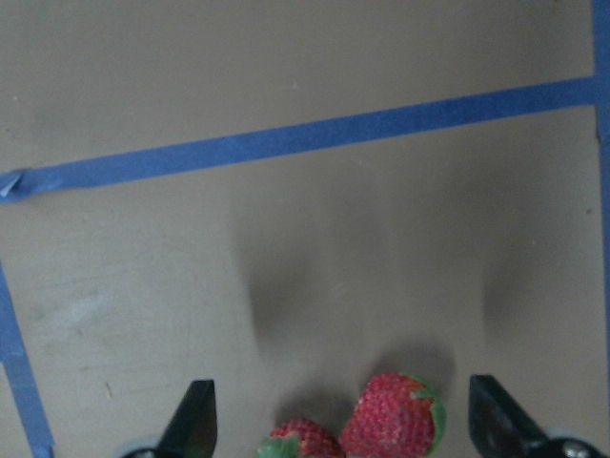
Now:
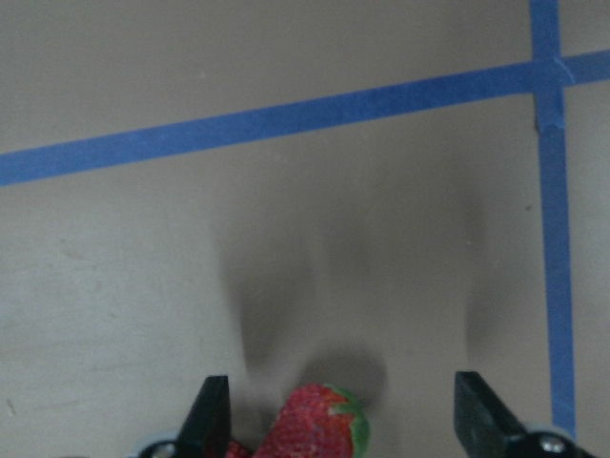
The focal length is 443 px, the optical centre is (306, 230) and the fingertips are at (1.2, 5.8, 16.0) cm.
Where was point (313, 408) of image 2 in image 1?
[396, 393]
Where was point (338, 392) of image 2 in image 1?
[416, 379]
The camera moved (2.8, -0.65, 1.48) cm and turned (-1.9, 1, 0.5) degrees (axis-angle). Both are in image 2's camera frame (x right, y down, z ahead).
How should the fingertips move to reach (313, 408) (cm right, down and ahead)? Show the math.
Match in image 1: (396, 393)
Lens distortion: small
Without the rotation = (396, 393) rotated by (1.9, -1, -0.5) degrees = (388, 375)
Parallax in x = 388 − 313 = 75 px
Pixels from centre = 388 − 306 = 82 px
Depth = (focal length × move right − pixels from centre × move ahead) ÷ parallax = (443 × 2.8 − 82 × 1.48) ÷ 75 = (1240.4 − 121.36) ÷ 75 = 1119.04 ÷ 75 = 14.9 cm
Right of the camera = (x − centre x) × depth ÷ focal length = (313 − 306) × 14.9 ÷ 443 = 0.2 cm
Down from the camera = (y − centre y) × depth ÷ focal length = (408 − 230) × 14.9 ÷ 443 = 6.0 cm
From the fingertips = (right, down, depth) − fingertips = (0.2, 6.0, 14.9) − (1.2, 5.8, 16.0) = (-1.0, 0.2, -1.1) cm
Would closing now pinch that exact spot? yes
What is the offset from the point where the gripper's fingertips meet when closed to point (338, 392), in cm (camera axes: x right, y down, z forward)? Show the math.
Match in image 1: (416, 379)
Lens distortion: small
Without the rotation = (416, 379) rotated by (1.9, -1, -0.5) degrees = (408, 361)
Parallax in x = 408 − 338 = 70 px
Pixels from centre = 408 − 306 = 102 px
Depth = (focal length × move right − pixels from centre × move ahead) ÷ parallax = (443 × 2.8 − 102 × 1.48) ÷ 70 = (1240.4 − 150.96) ÷ 70 = 1089.44 ÷ 70 = 15.6 cm
Right of the camera = (x − centre x) × depth ÷ focal length = (338 − 306) × 15.6 ÷ 443 = 1.1 cm
Down from the camera = (y − centre y) × depth ÷ focal length = (392 − 230) × 15.6 ÷ 443 = 5.7 cm
From the fingertips = (right, down, depth) − fingertips = (1.1, 5.7, 15.6) − (1.2, 5.8, 16.0) = (-0.1, -0.1, -0.4) cm
Would closing now pinch that exact spot? yes
